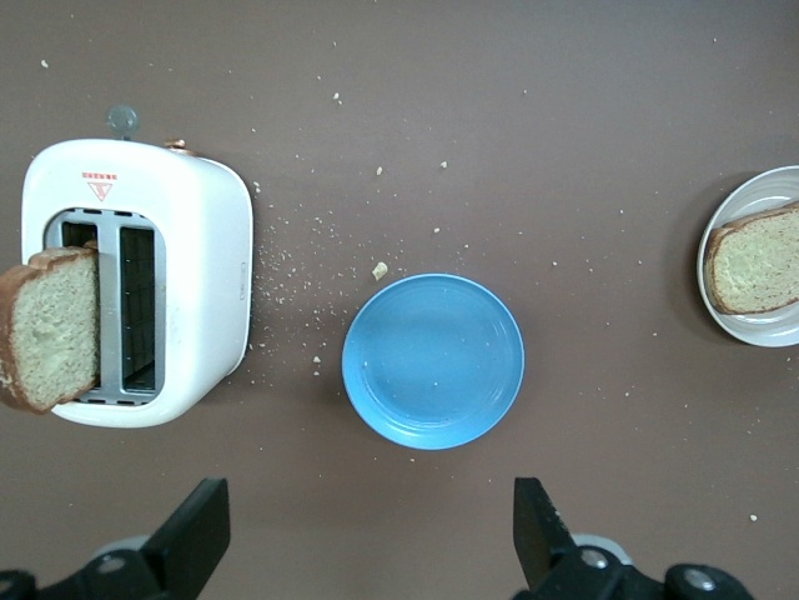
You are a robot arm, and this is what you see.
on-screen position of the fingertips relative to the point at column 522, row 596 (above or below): above
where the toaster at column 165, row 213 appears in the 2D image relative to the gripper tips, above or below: above
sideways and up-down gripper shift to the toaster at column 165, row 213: left 16.4 cm, up 11.3 cm
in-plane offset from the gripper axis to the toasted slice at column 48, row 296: left 22.7 cm, up 5.4 cm
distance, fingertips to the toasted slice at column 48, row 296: 28.3 cm
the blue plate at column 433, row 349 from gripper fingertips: 37.9 cm
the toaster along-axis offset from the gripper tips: 19.8 cm
